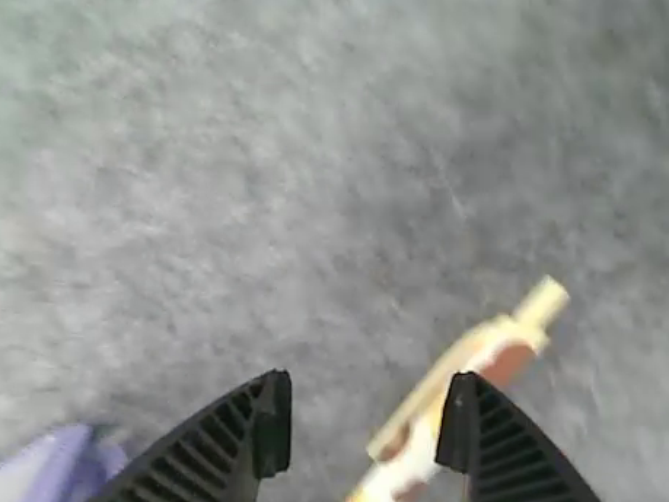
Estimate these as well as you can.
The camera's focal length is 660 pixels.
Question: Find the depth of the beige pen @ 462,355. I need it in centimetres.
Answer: 14.5 centimetres

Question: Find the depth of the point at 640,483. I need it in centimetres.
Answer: 14.0 centimetres

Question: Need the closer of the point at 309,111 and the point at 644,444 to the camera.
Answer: The point at 644,444

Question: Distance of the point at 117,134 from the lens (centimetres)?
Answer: 17.6 centimetres

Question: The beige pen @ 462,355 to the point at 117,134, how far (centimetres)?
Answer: 10.6 centimetres

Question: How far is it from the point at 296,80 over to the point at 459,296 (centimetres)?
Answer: 6.5 centimetres

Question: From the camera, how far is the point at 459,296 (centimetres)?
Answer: 15.1 centimetres

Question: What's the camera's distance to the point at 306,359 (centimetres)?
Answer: 16.1 centimetres

